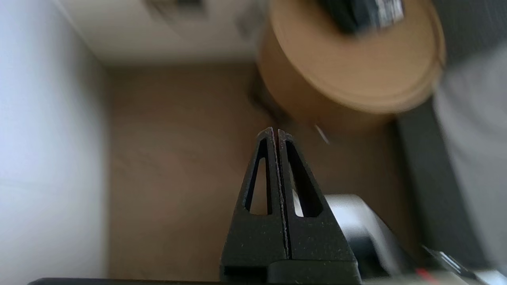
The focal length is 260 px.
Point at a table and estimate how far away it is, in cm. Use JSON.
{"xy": [356, 75], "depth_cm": 52.9}
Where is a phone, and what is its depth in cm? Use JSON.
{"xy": [362, 14], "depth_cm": 50.4}
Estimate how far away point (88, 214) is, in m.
0.815
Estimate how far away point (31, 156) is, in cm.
56.7
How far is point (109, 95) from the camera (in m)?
1.080
